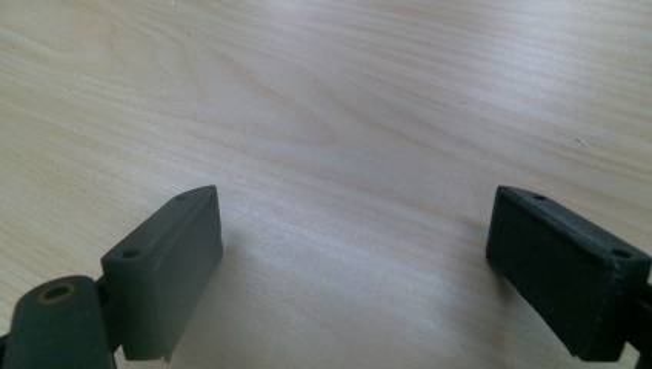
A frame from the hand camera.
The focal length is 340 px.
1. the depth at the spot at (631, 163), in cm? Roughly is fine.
11 centimeters.
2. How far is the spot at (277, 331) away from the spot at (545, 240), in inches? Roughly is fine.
3 inches.
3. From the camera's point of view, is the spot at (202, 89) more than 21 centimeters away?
No.
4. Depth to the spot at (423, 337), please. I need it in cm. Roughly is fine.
9 centimeters.
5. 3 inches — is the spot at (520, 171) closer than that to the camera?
No.
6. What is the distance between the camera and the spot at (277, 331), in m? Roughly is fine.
0.09 meters.
